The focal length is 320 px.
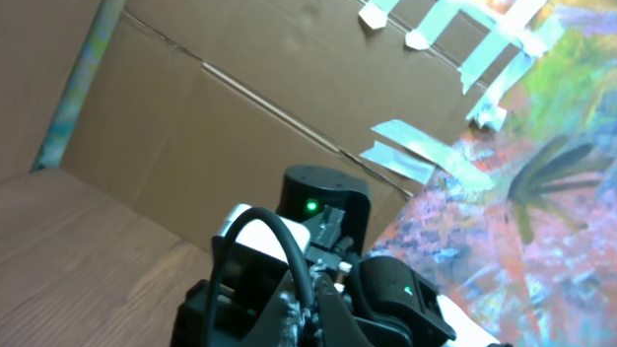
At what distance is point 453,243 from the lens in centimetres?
85.5

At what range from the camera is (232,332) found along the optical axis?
0.16 meters

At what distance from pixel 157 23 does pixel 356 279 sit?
747mm

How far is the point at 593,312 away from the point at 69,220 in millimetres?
1378

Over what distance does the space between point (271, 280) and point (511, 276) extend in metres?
0.95

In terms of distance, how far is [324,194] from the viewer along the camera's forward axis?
0.734 feet

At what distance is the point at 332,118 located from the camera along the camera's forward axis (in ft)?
2.50

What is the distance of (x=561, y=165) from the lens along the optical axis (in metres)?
0.78

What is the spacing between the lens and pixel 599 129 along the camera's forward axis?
0.75 meters

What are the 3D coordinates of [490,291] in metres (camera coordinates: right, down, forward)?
(0.513, 0.332, 0.891)

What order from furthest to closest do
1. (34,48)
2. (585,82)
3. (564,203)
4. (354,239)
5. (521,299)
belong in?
(521,299), (564,203), (585,82), (34,48), (354,239)

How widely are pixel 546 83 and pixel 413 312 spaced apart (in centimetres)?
75.9

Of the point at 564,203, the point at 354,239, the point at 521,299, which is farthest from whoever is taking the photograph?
the point at 521,299

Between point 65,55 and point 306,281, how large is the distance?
2.705ft

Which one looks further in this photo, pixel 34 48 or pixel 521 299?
pixel 521 299

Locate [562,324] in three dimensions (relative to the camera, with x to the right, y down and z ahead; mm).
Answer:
(728, 434, 903)

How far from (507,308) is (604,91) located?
61.3 centimetres

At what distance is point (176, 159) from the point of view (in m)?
0.81

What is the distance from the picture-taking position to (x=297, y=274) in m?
0.08

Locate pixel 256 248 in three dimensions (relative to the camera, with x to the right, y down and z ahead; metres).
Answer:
(-0.023, 0.034, 0.146)

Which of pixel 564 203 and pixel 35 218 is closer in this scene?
pixel 35 218

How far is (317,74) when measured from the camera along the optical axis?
73.6 centimetres

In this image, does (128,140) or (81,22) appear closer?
(81,22)
